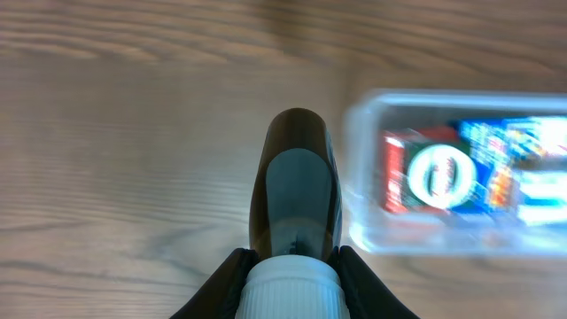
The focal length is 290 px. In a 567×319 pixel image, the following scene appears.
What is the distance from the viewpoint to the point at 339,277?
80 mm

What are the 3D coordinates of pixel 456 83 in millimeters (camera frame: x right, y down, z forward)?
(188, -84, 315)

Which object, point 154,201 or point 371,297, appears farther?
point 154,201

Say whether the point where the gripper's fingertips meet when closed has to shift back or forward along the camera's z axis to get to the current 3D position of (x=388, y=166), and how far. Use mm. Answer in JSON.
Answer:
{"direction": "forward", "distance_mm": 191}

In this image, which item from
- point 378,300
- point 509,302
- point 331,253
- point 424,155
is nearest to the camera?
point 378,300

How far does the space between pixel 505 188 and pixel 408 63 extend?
0.165 metres

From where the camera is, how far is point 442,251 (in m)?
0.350

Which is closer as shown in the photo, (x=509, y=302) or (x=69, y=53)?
(x=69, y=53)

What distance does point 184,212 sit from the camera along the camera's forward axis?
1.075ft

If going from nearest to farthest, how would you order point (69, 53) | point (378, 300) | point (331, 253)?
point (378, 300), point (331, 253), point (69, 53)

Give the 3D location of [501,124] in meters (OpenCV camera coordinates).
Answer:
(0.217, -0.036, 0.288)

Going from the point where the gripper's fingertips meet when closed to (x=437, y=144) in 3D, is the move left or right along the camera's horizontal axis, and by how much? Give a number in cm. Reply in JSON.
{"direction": "right", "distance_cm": 13.7}

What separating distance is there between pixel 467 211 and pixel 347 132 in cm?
15.4

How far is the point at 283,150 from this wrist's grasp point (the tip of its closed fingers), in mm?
40

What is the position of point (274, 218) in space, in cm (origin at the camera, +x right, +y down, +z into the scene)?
(-0.4, 1.8, 8.9)

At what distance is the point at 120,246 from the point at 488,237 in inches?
17.38

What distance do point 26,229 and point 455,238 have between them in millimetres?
502

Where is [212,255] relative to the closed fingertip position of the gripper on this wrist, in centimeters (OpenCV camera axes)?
(-8.6, 7.9, 24.3)

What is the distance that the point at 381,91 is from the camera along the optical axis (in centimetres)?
31.3

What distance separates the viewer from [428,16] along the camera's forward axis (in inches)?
11.85

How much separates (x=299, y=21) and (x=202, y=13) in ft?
0.328

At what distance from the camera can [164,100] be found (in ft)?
1.001

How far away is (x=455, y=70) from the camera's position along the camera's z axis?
31.2 centimetres

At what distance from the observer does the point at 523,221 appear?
28.5 cm

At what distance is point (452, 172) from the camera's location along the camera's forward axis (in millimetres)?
259

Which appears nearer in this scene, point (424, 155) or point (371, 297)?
point (371, 297)

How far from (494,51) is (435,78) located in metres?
0.070
